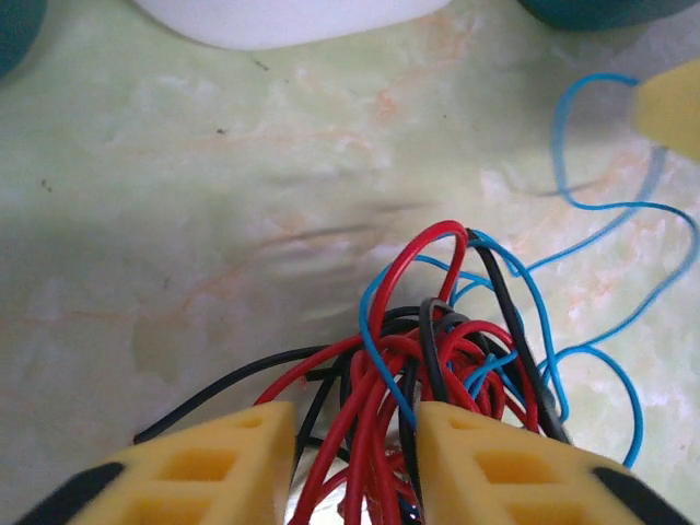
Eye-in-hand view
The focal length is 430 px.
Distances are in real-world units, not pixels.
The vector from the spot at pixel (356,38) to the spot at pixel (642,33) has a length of 18.2 cm.
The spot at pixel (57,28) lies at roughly 12.8 cm from the camera.
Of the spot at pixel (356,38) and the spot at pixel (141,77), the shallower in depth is the spot at pixel (141,77).
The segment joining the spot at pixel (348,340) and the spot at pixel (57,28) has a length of 12.8 cm.
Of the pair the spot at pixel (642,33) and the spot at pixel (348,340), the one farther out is the spot at pixel (642,33).
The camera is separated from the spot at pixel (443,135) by 17.6 cm.
